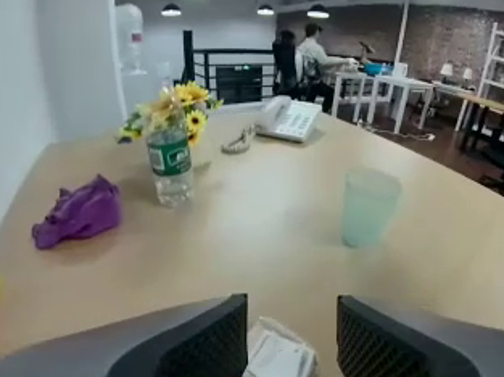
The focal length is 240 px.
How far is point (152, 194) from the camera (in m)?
0.409
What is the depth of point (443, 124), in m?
4.090
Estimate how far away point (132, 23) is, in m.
1.266
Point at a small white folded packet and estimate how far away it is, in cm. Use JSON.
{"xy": [277, 363], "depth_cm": 17.2}
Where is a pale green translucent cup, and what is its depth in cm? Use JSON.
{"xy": [369, 210], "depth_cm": 29.9}
